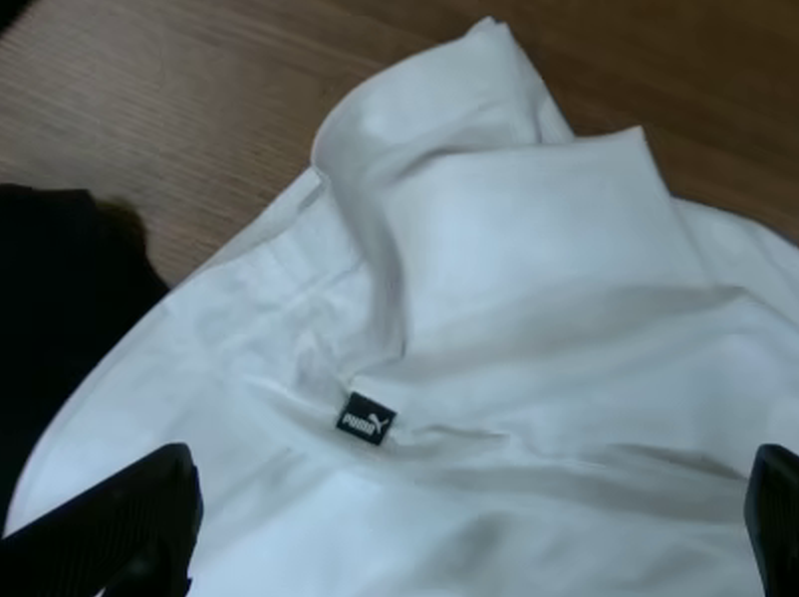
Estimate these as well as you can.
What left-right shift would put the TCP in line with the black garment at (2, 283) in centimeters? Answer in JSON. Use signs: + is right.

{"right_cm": -15.0}

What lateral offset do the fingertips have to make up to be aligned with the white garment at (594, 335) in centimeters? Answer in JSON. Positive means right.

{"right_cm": 4.6}

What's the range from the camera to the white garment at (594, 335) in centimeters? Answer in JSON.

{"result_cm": 25.6}

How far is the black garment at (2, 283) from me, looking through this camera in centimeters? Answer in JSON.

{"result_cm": 20.2}

